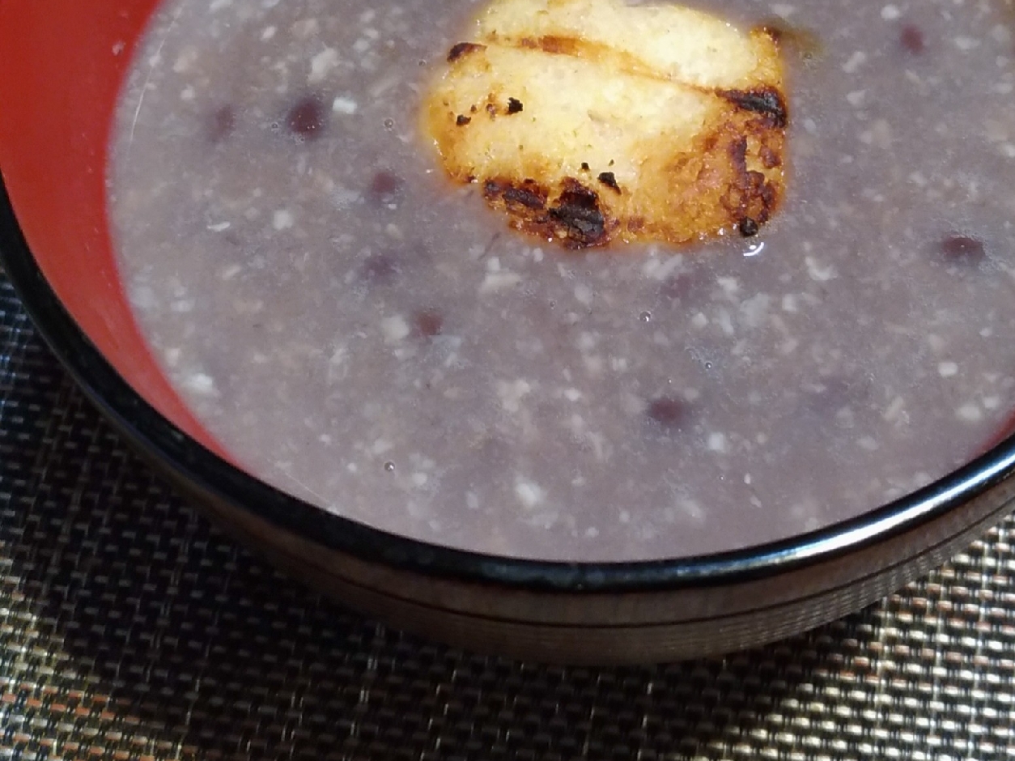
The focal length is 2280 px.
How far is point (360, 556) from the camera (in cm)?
18.1
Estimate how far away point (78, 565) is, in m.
0.216
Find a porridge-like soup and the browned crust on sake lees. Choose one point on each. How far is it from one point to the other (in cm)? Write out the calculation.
Porridge-like soup: pixel (620, 333), depth ≈ 21.7 cm
Browned crust on sake lees: pixel (612, 118), depth ≈ 23.1 cm
Offset across the image ≈ 2.1 cm
Depth offset = 23.1 − 21.7 = 1.4 cm
Straight-line distance = √(offset across the image² + depth offset²) = √(2.1² + 1.4²) = 2.5 cm
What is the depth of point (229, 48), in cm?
24.1
